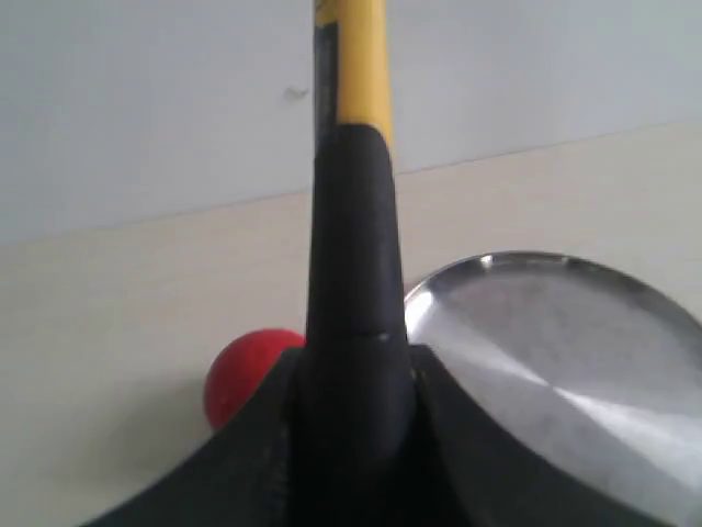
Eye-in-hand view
Question: So how far away from us is the surface at (601, 268) in this picture?
(1) 27.2 centimetres
(2) 85.0 centimetres
(3) 48.0 centimetres
(4) 150.2 centimetres
Answer: 3

Question: What's the as-the-crow-flies distance from the surface at (58, 157) to the surface at (487, 267)?
(1) 311.4 centimetres
(2) 82.1 centimetres
(3) 159.9 centimetres
(4) 42.2 centimetres
Answer: 4

Question: Relative to the camera, is the surface at (599, 430) nearer than the surface at (227, 143)?
(1) Yes
(2) No
Answer: 1

Question: How far is it from the surface at (601, 268) over to the surface at (599, 430)?
(1) 15.4 centimetres
(2) 31.8 centimetres
Answer: 1

